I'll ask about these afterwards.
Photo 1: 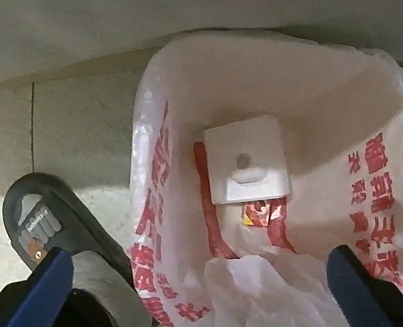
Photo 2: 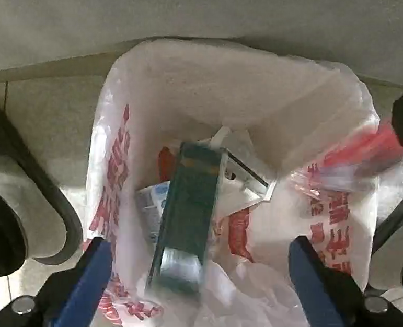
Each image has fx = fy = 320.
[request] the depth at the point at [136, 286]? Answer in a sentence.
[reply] The camera sees the point at [136, 286] at a depth of 26.7 cm.
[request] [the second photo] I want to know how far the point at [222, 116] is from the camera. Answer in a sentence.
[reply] The distance from the camera to the point at [222, 116] is 36.7 cm.
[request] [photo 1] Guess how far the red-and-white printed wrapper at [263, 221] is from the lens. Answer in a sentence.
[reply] The distance from the camera to the red-and-white printed wrapper at [263, 221] is 40.1 cm.
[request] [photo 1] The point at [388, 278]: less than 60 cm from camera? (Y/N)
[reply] Y.
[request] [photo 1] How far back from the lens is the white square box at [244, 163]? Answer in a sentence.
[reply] The white square box at [244, 163] has a depth from the camera of 38.9 cm.
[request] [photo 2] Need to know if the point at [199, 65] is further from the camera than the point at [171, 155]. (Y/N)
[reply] N.
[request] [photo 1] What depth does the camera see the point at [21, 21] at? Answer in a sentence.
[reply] Along the camera's viewing axis, the point at [21, 21] is 13.9 cm out.
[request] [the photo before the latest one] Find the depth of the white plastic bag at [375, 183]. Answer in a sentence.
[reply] Looking through the camera, the white plastic bag at [375, 183] is about 27.7 cm away.
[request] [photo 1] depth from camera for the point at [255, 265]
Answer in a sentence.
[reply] Looking through the camera, the point at [255, 265] is about 26.8 cm away.
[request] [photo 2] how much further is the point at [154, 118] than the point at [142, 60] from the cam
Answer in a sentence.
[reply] The extra depth of the point at [154, 118] over the point at [142, 60] is 10.3 cm.
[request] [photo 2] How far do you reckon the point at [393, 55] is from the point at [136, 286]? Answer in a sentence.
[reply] The point at [393, 55] and the point at [136, 286] sit about 29.4 cm from each other.
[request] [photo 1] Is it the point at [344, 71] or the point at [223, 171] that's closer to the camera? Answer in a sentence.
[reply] Between the point at [344, 71] and the point at [223, 171], the lens is nearest to the point at [344, 71].
